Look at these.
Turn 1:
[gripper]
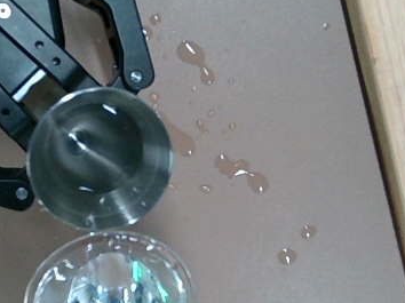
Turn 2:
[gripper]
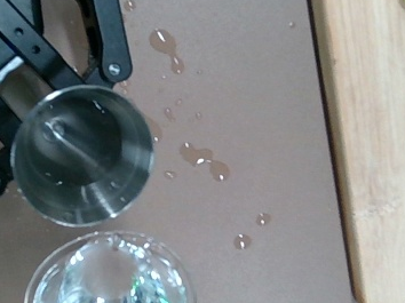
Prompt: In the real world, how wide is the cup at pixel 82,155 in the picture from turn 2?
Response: 0.044 m

